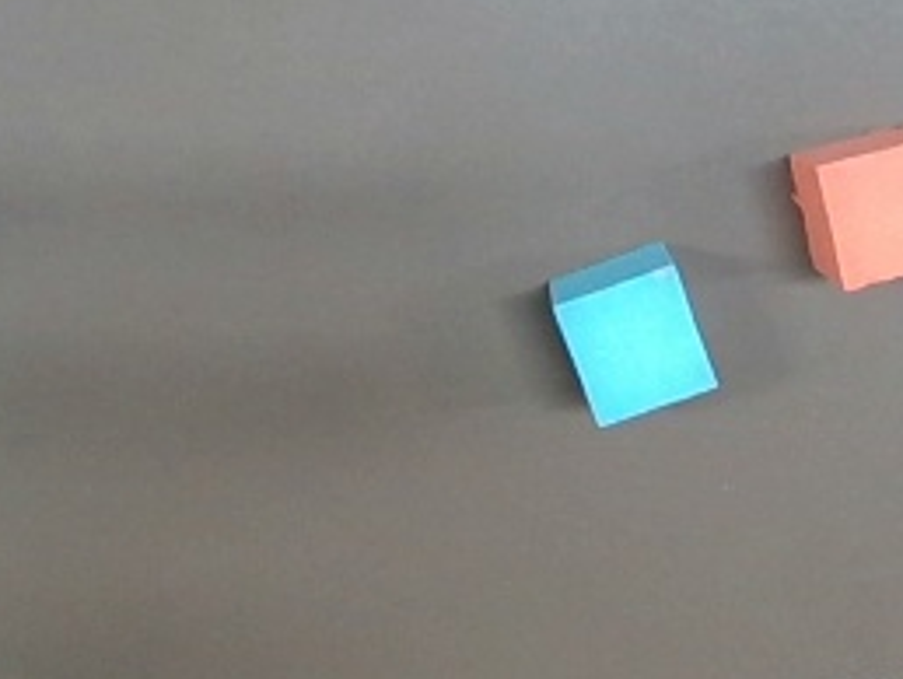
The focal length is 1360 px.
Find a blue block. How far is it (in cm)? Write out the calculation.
Location: (624, 313)
Edges: (607, 264), (658, 409)
Size in the image = sqrt((658 - 607)^2 + (409 - 264)^2) = 154 px
Real size ≈ 7.0 cm
Distance from the camera = focal length * real size / size in the image = 1360 * 7.0 / 154 = 61.8 cm
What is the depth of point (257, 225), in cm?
66.1
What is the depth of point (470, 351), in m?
0.671
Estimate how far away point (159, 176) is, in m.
0.657
